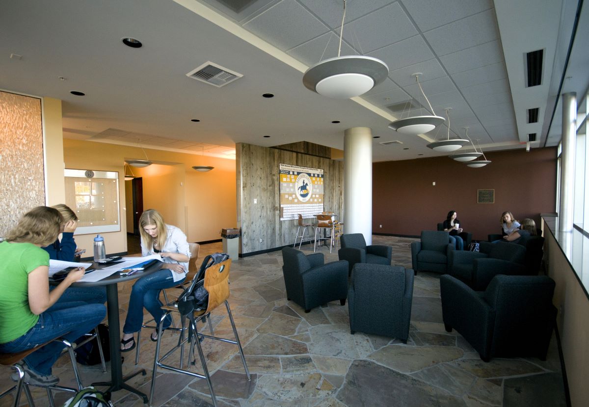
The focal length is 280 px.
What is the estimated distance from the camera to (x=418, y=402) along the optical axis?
80.1 inches

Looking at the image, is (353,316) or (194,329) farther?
(353,316)

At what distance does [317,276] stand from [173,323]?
1.82 m

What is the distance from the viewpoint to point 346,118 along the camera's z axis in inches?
212

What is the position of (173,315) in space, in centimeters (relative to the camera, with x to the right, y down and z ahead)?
(-163, 150, 372)

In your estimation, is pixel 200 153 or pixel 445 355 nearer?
pixel 445 355

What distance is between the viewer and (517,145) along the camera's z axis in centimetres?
837

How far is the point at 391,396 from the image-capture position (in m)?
2.10

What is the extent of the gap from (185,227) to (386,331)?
786cm

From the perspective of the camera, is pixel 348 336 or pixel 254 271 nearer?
pixel 348 336

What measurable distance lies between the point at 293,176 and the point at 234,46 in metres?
6.17

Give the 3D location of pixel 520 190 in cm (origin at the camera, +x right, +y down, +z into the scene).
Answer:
(731, -40, 897)

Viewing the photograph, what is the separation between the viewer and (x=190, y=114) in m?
4.95

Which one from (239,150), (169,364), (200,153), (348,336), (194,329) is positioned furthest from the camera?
(200,153)

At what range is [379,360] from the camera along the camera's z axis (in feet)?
8.43

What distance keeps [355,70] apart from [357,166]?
4.13m

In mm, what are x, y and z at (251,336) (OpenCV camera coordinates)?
(-479, 1463, 3057)

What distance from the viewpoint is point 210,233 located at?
1005 cm

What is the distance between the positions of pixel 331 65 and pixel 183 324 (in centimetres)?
247

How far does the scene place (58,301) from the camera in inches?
95.8

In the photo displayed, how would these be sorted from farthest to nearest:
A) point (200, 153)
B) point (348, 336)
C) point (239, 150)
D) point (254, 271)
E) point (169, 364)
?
point (200, 153) > point (239, 150) > point (254, 271) > point (348, 336) > point (169, 364)

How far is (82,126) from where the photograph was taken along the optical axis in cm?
577

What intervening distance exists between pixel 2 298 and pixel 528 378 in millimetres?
3751
